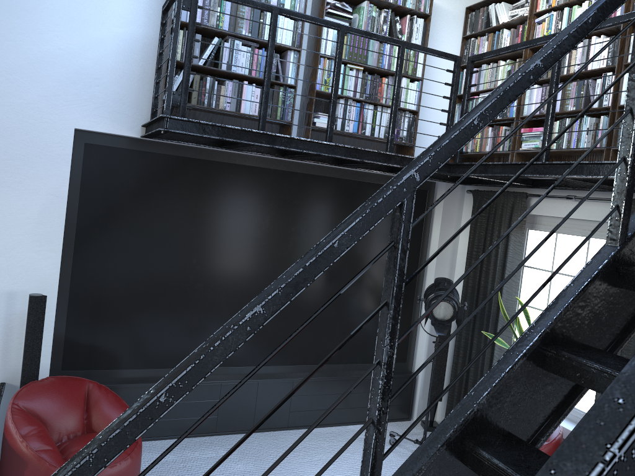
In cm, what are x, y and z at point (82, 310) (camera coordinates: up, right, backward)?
(-73, -182, -426)

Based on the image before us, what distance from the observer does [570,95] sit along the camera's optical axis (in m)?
4.18

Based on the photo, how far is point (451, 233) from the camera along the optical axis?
553 cm

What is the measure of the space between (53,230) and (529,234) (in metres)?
3.95

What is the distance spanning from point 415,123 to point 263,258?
5.95 ft

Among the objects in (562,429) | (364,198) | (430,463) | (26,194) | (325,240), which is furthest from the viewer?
(364,198)

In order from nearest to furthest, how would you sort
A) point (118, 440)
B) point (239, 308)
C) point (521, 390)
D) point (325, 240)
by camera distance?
point (118, 440), point (325, 240), point (521, 390), point (239, 308)

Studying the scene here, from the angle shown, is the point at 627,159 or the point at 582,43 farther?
the point at 582,43

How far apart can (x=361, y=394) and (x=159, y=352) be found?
1984mm

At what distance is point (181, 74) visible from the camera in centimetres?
406

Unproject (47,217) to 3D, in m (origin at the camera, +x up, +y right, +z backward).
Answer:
(-0.01, -1.96, -4.00)

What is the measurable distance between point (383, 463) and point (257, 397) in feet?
3.95

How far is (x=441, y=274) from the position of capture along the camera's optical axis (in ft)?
18.1

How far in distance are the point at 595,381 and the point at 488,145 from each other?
4169mm

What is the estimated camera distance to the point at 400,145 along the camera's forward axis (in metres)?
5.12

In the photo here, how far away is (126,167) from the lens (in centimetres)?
431

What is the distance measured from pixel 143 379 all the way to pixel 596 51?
431cm

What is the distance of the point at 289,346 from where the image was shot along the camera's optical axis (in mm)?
5013

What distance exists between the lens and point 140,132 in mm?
4221

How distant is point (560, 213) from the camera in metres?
4.48

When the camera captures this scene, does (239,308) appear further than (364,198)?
No

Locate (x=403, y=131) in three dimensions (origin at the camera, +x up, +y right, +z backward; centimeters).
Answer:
(75, 77, -490)

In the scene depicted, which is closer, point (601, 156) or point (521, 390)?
point (521, 390)
